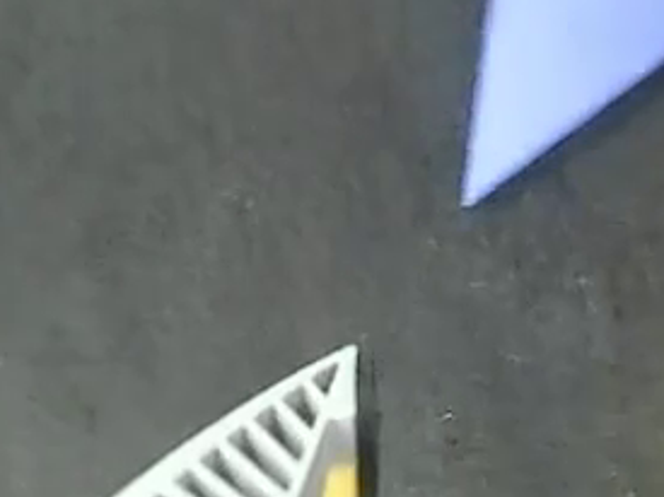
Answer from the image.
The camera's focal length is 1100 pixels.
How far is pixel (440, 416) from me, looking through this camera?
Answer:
About 21.0 cm
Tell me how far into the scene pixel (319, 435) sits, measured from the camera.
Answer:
About 11.0 cm
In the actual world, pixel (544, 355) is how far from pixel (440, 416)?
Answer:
About 2.3 cm
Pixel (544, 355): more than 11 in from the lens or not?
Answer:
No
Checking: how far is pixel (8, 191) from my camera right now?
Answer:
About 21.9 cm
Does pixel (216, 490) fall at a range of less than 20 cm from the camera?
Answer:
Yes
